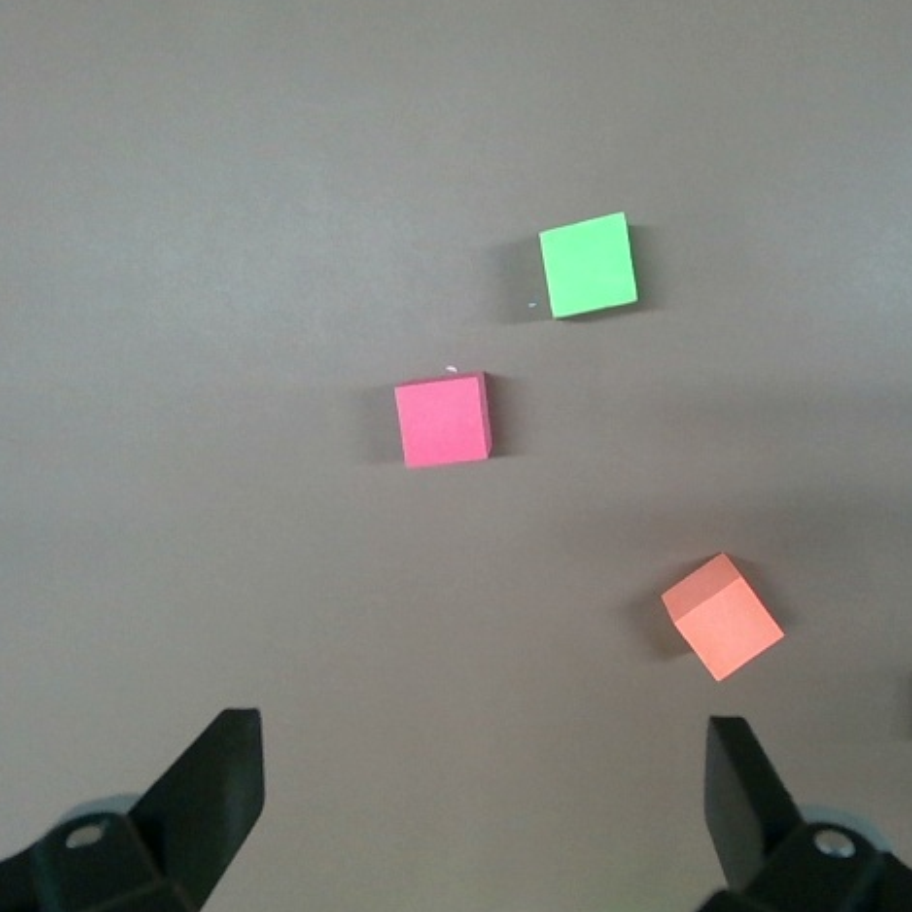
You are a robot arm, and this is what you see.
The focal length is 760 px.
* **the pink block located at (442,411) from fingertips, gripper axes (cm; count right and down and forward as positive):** [-5.5, -7.0, +38.1]
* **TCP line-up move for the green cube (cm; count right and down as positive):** [+4.9, -16.6]
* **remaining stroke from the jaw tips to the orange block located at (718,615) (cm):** 39.5
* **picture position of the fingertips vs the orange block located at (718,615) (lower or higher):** lower
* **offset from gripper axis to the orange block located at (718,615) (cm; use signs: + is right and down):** [+14.9, +8.2]
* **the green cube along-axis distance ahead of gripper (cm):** 36.9
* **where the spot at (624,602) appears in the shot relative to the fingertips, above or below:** above
